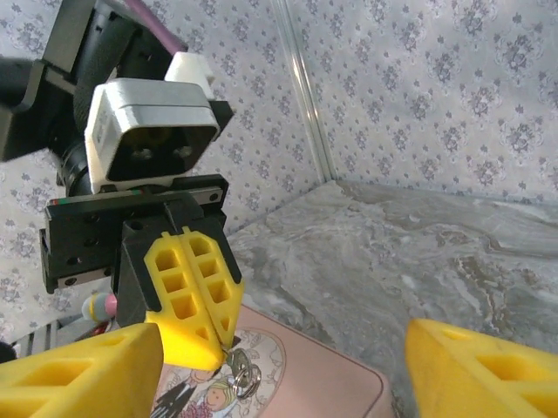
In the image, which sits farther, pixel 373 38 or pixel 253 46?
pixel 253 46

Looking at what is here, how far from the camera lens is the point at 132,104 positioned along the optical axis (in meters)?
0.12

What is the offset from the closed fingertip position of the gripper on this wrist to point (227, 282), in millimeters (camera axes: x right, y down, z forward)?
(-27, 1, 76)

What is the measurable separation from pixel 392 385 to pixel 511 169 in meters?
0.44

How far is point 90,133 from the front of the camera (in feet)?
0.49

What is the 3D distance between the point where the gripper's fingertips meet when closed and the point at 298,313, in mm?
394

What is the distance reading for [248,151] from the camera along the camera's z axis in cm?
84.6

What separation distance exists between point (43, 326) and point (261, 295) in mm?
458

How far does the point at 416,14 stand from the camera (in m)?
0.59

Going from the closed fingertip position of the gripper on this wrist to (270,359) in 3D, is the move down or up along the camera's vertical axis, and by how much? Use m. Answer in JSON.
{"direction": "down", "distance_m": 0.094}

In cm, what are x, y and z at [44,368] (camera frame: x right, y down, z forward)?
(-4.9, 3.3, 7.0)

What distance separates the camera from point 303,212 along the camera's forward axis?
787 millimetres

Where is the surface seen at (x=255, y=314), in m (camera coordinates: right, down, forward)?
(-0.026, 0.110, 0.356)

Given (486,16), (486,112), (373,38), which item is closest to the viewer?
(486,16)

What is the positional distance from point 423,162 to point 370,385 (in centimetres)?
57.0

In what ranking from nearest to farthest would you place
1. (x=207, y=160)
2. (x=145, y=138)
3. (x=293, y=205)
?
(x=145, y=138) → (x=207, y=160) → (x=293, y=205)

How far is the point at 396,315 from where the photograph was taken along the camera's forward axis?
1.354 ft

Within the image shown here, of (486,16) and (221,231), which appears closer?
(221,231)

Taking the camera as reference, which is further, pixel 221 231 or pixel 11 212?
pixel 11 212

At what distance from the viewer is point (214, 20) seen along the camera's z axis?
2.456 ft

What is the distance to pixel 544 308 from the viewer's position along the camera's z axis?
14.07 inches

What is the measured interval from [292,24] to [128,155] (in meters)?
0.82

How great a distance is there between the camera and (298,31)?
0.83 meters

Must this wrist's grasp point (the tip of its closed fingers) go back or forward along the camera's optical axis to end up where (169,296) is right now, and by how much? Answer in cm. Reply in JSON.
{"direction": "forward", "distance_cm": 5.8}

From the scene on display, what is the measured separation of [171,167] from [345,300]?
1.197ft

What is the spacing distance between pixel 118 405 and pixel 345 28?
798 mm

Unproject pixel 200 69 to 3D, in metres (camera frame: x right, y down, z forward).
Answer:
(-0.038, -0.068, 0.163)
